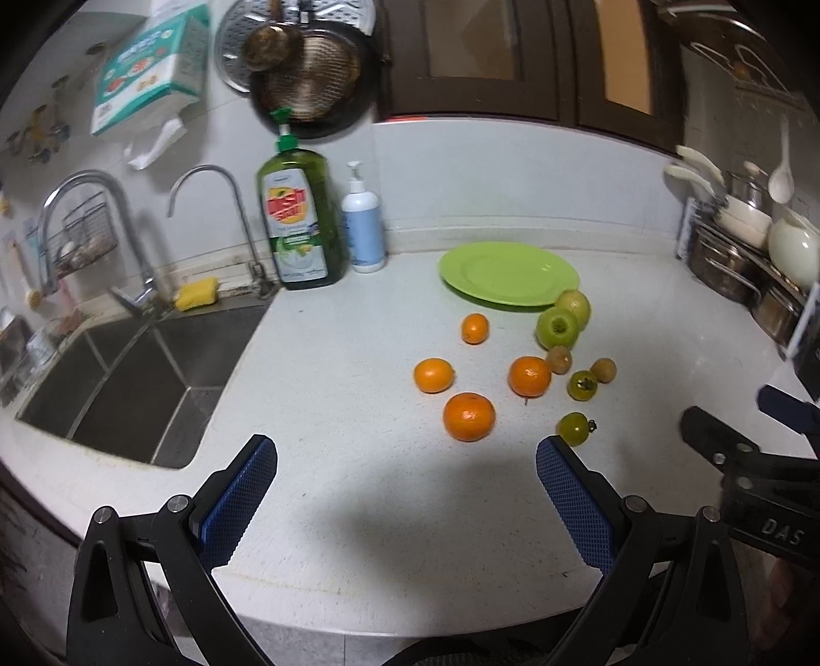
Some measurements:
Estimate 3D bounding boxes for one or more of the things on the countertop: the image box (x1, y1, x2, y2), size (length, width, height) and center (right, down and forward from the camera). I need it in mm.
1. green tomato: [567, 370, 598, 402], [30, 18, 26], [166, 53, 269] mm

